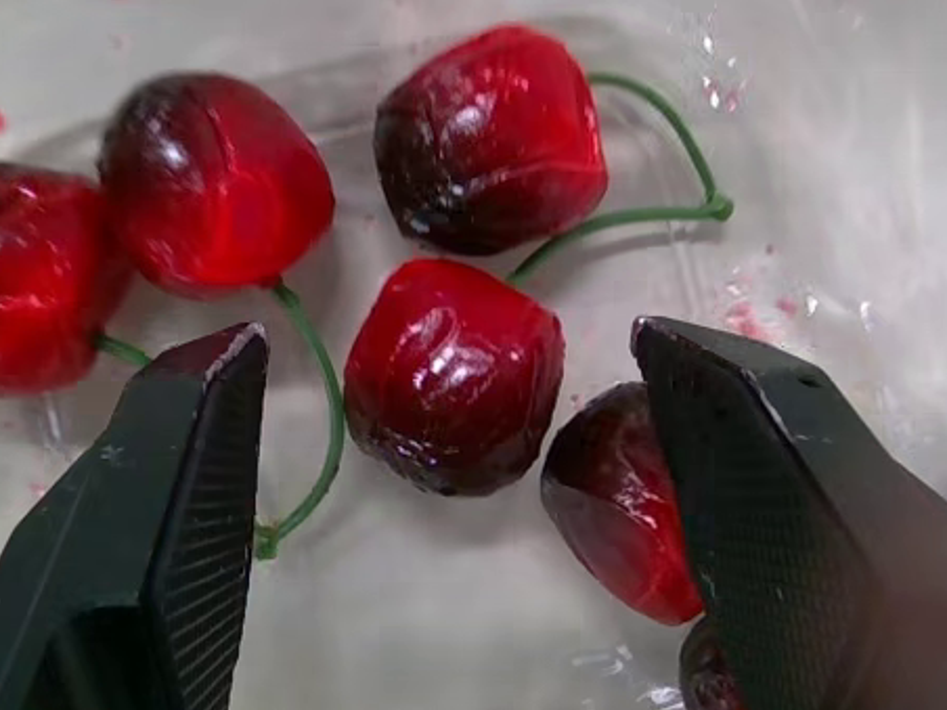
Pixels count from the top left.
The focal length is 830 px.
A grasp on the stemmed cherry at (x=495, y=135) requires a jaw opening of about 3.2cm.
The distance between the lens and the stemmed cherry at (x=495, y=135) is 10.8cm.
